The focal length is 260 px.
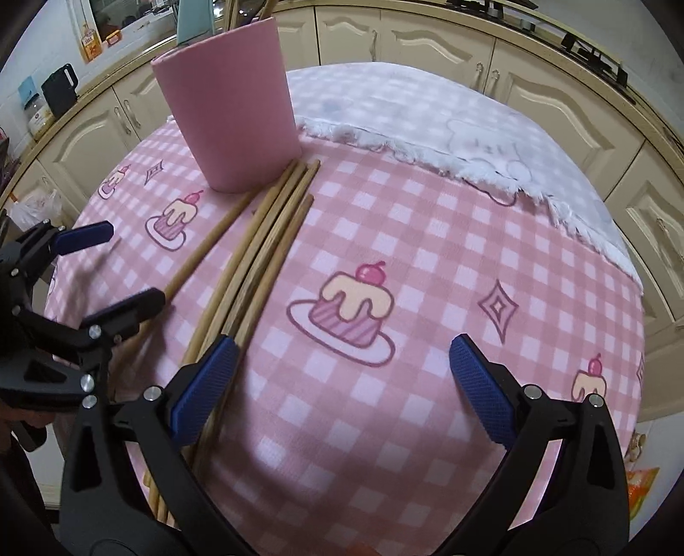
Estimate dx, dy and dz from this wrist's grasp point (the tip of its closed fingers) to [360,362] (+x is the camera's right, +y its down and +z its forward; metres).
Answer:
(0.006, 0.008, -0.016)

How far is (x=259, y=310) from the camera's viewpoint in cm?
12.7

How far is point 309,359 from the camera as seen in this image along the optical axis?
11.5 centimetres

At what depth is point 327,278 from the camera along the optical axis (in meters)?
0.135

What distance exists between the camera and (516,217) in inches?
5.90

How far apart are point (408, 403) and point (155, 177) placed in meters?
0.268

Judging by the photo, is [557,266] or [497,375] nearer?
[497,375]

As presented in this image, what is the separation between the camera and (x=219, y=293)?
12.9 cm

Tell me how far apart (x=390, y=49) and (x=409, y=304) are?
2.890 ft

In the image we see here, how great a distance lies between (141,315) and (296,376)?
8.9cm

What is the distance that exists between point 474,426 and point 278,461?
0.090 m

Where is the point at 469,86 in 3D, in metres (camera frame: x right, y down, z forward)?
(0.328, -0.467, 0.523)

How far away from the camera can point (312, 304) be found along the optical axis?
0.129 metres

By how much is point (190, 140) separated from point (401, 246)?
0.484ft

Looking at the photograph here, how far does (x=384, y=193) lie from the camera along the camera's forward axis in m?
0.162

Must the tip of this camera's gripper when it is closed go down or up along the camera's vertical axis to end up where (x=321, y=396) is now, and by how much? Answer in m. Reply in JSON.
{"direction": "down", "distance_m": 0.022}

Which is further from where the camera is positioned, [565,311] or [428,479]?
[565,311]

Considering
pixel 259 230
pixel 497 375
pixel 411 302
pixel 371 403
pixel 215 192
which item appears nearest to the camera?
pixel 497 375

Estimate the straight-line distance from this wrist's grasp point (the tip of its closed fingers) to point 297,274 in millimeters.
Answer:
41

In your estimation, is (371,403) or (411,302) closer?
(371,403)

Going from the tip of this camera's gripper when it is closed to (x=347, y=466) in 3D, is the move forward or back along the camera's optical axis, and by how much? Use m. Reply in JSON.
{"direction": "back", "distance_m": 0.040}

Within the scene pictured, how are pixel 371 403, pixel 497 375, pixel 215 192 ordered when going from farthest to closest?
pixel 215 192
pixel 371 403
pixel 497 375

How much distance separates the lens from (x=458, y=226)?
0.485 feet

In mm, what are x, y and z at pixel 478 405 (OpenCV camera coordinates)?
(51, 54, 80)

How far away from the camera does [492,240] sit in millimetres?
142

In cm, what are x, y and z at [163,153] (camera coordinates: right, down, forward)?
(-19.3, -11.7, 21.5)

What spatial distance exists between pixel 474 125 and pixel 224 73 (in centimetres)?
20.9
